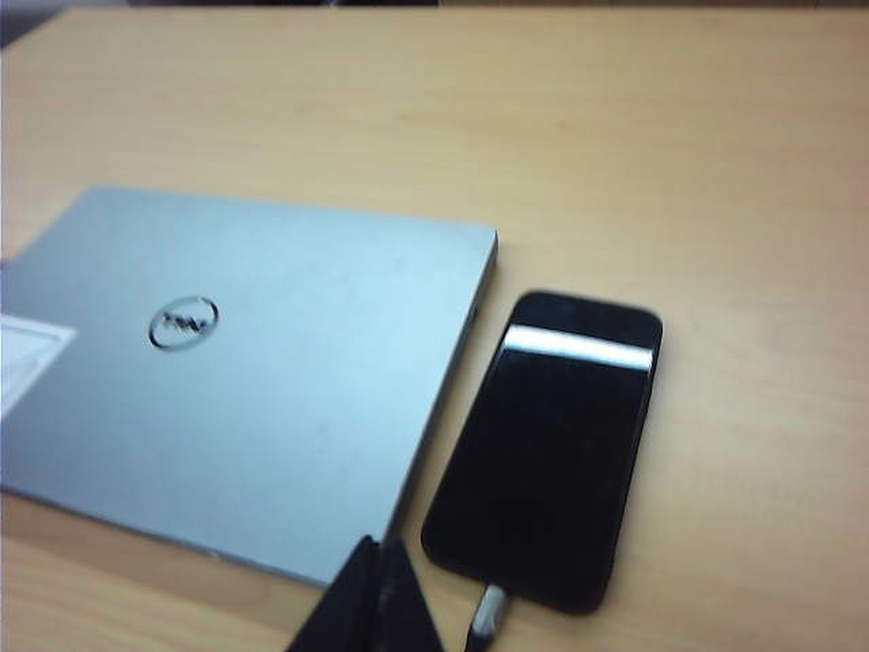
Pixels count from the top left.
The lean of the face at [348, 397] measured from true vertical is 90 degrees.
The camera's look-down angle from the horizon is 47 degrees.
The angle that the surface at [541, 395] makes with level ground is 0 degrees.
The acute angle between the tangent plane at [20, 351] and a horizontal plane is 0 degrees.
